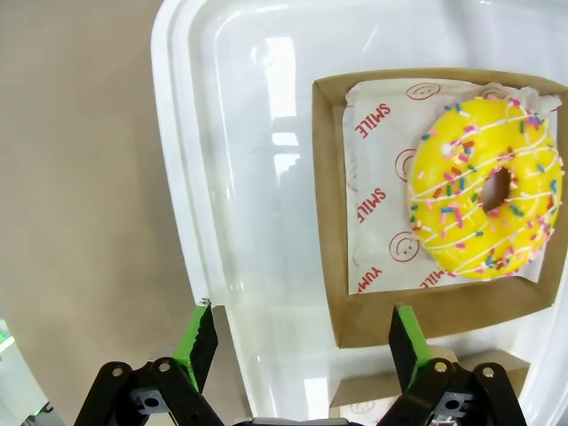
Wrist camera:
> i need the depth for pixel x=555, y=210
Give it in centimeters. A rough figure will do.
13 centimeters
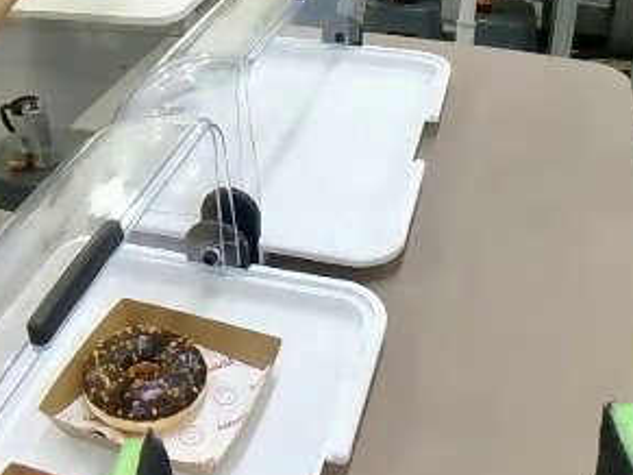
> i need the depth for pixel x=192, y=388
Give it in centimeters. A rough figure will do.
56 centimeters
